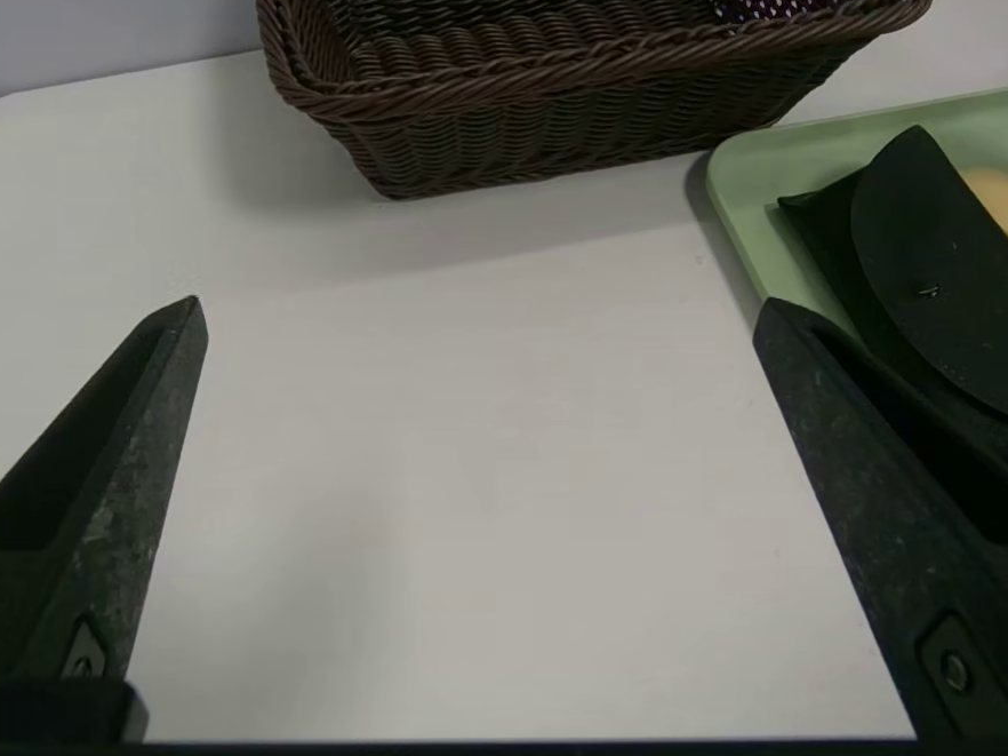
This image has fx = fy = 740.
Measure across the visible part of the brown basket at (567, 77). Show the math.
Real size ≈ 26.0 cm
Edges: (269, 65), (838, 65)
Size in pixels = 838 - 269 = 569 px
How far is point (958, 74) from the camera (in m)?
0.416
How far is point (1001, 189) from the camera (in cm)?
34.5
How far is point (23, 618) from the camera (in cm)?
6.5
